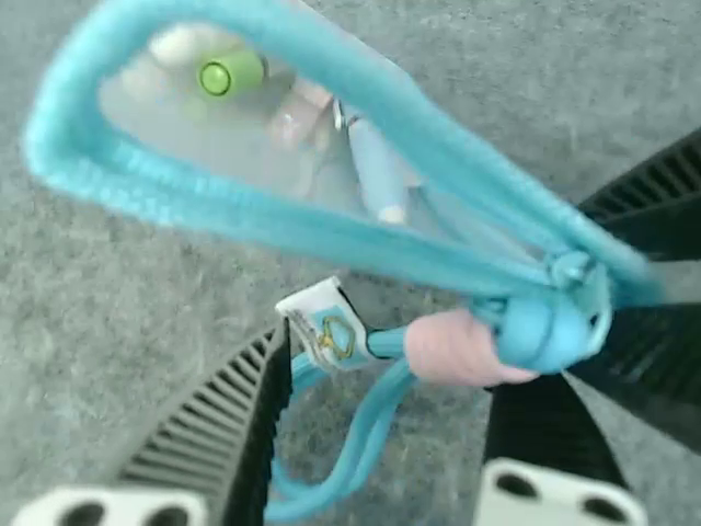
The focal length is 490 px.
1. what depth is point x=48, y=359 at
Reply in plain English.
186 millimeters or so.
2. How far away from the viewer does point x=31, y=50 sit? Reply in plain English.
266 millimeters or so.
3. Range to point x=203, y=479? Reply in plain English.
Roughly 76 millimeters.
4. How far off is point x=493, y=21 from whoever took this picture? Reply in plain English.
269 millimeters, roughly.
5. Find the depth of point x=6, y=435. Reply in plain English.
Roughly 174 millimeters.
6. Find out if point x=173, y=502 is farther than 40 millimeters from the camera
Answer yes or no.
Yes
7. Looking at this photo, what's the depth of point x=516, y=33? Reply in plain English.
262 millimeters.
